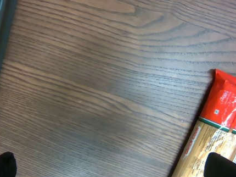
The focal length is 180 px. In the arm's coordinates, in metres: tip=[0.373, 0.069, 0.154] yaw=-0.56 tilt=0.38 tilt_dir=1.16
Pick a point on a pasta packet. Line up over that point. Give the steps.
Pasta packet: at (230, 136)
Spot straight below the gripper: (114, 114)
Offset right in the picture ≈ 0.145 m
Offset up in the picture ≈ -0.021 m
Picture right, in the arm's axes = (cos(yaw), sin(yaw)) = (cos(-0.56), sin(-0.56)) = (0.847, -0.531)
Picture up, in the arm's axes = (-sin(yaw), cos(yaw)) = (0.531, 0.847)
Move = offset right × picture right + offset up × picture up = 0.145 × (0.847, -0.531) + (-0.021) × (0.531, 0.847) = (0.112, -0.095) m
New position = tip + move = (0.373, 0.069) + (0.112, -0.095) = (0.485, -0.026) m
Length of the move = √(0.112² + (-0.095)²) = 0.147 m
Already lined up (within 0.02 m)? 0.147 ≥ 0.02, so no
